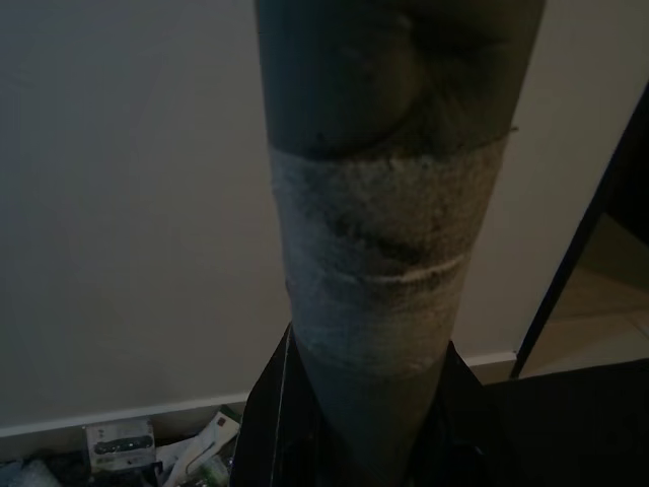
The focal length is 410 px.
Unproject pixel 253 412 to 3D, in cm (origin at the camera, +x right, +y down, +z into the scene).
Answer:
(-1.2, 2.8, 6.6)

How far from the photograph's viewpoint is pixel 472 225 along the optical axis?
0.064 metres

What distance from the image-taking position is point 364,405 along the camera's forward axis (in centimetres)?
6.4

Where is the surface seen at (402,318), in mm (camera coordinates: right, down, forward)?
(11, 11, 59)

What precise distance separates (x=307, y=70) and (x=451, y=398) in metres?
0.056

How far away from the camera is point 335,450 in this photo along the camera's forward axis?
0.223 feet

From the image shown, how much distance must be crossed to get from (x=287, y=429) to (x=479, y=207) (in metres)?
0.044

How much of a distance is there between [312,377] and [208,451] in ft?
2.595

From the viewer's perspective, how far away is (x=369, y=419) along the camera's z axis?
2.54 inches

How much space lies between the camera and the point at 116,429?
2.451 feet

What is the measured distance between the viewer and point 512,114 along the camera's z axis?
61 millimetres

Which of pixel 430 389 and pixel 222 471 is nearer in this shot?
pixel 430 389

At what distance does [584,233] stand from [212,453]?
775 millimetres

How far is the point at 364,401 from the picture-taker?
0.207 ft

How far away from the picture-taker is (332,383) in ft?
0.210
